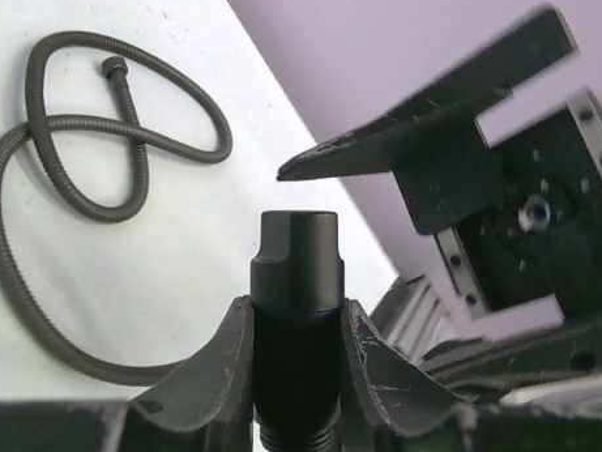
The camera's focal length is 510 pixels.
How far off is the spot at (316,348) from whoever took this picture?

I'd say 13.0 cm.

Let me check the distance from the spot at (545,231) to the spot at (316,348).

The distance is about 13.8 cm.

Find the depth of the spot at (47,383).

It's roughly 33.5 cm from the lens.

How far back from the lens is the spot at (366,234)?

I'd say 78.0 cm.

